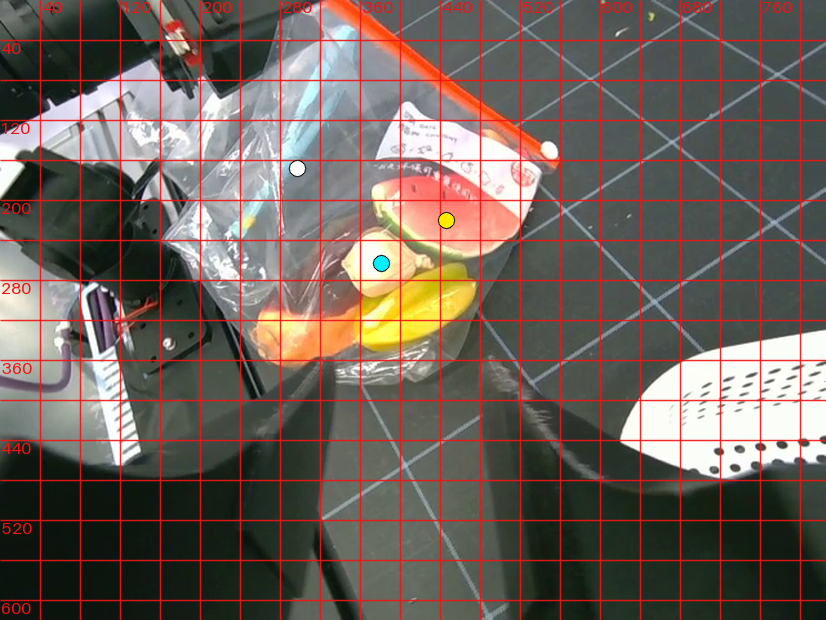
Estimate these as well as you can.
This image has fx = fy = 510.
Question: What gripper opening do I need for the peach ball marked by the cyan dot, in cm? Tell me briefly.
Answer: 4.4 centimetres, roughly.

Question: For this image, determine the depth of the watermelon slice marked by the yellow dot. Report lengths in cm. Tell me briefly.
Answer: Around 35.1 centimetres.

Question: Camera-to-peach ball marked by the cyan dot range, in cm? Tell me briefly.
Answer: The depth is 33.0 centimetres.

